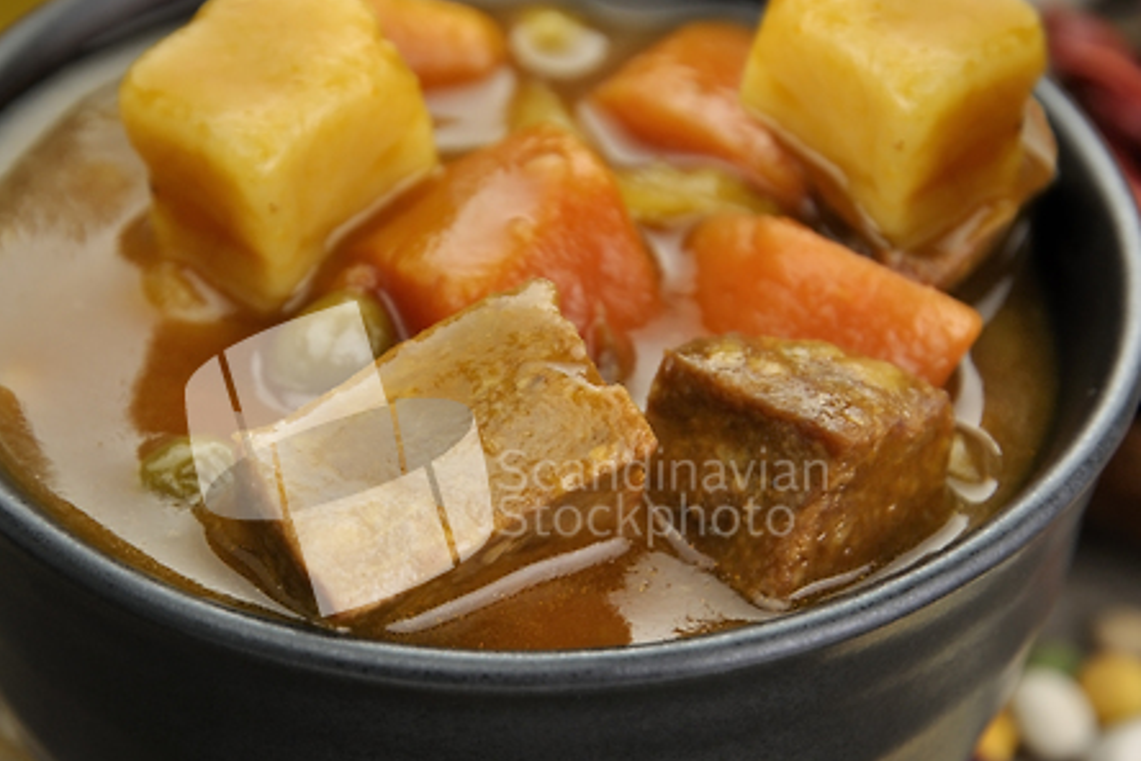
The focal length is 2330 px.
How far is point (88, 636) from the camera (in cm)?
21.8
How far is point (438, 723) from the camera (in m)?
0.208
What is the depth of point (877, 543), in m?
0.227
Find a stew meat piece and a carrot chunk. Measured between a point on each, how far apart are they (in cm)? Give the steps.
Stew meat piece: pixel (440, 466), depth ≈ 21.6 cm
Carrot chunk: pixel (517, 235), depth ≈ 23.5 cm
Offset in the image plane ≈ 2.4 cm
Depth offset = 23.5 - 21.6 = 1.9 cm
Straight-line distance = √(offset in the image plane² + depth offset²) = √(2.4² + 1.9²) = 3.1 cm
